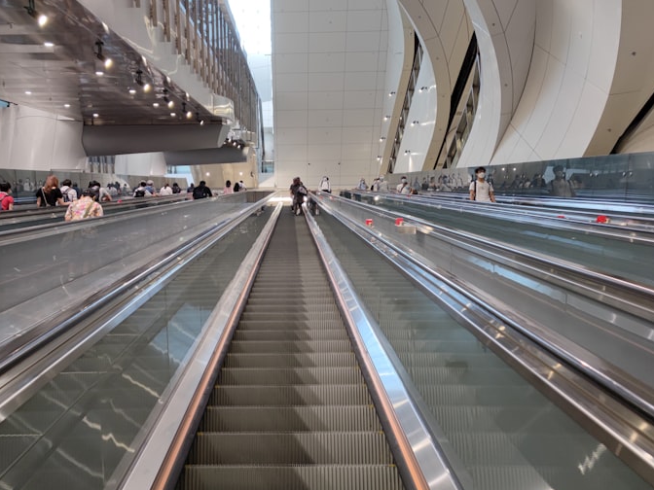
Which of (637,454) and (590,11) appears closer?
(637,454)

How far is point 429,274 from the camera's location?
12.8 ft

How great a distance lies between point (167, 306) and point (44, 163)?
66.2 ft

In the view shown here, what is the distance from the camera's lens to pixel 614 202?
9.80m

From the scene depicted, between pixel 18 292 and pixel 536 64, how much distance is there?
54.3 feet

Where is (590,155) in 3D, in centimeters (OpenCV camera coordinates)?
(578, -196, 1456)

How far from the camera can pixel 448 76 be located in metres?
26.0

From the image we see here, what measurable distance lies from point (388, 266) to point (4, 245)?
285 cm

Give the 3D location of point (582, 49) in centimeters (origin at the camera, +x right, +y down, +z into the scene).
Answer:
(564, -433, 1481)

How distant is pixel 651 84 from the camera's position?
13155 millimetres

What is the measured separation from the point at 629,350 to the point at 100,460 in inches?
82.4

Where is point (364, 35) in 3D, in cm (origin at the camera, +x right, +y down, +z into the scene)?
(209, -1212, 3759)

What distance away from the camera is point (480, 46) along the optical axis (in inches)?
785

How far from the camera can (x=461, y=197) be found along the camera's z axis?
1506 cm

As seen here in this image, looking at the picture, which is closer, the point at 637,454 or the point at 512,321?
the point at 637,454

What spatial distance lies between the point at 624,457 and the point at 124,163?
34.5 m

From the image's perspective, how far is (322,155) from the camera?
42.2m

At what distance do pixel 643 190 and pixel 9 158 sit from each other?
62.8ft

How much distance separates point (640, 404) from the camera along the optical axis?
1526mm

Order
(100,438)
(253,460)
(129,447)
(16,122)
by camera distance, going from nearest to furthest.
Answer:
(100,438) < (129,447) < (253,460) < (16,122)

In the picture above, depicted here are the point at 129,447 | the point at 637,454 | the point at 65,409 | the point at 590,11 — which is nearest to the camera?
the point at 637,454

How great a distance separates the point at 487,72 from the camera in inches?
797

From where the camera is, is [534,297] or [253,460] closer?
[534,297]
